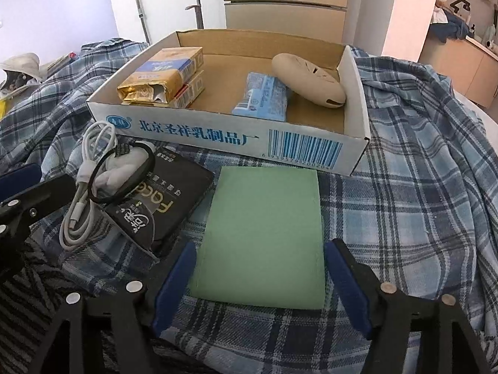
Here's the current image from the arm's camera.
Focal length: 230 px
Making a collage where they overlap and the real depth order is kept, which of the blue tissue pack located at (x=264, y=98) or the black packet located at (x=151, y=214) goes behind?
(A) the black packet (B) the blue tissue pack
B
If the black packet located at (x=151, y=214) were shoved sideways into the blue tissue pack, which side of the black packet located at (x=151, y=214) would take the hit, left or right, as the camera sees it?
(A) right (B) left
A
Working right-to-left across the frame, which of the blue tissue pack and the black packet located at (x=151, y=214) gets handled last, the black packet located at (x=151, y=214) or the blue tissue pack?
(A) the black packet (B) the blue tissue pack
A
